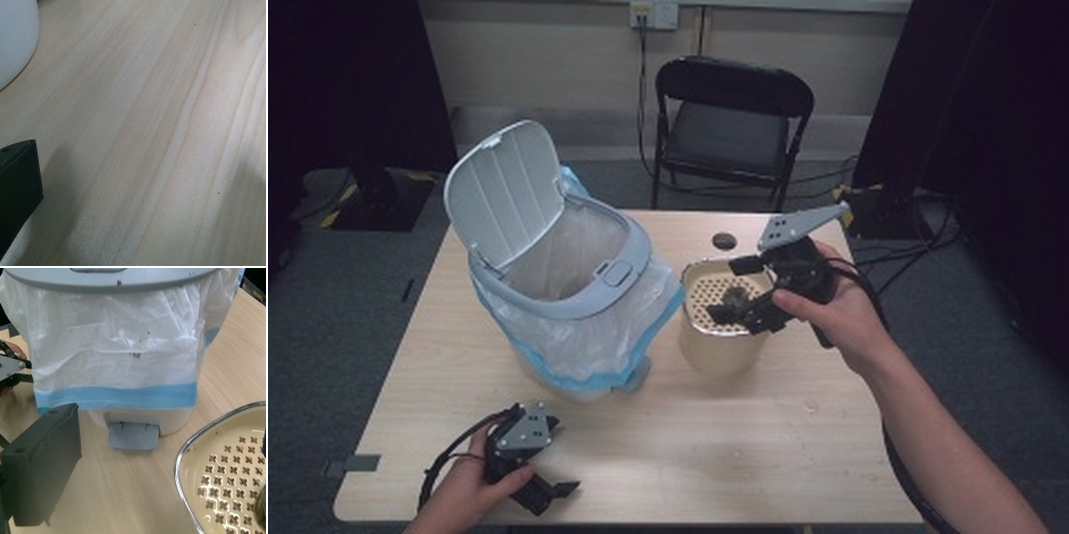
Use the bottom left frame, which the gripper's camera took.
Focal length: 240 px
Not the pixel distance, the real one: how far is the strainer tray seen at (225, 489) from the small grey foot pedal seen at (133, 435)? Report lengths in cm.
15.0 cm
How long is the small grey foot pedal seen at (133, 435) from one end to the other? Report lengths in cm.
Maybe 6.7 cm.
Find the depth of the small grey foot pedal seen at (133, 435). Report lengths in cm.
Close to 32.8 cm.
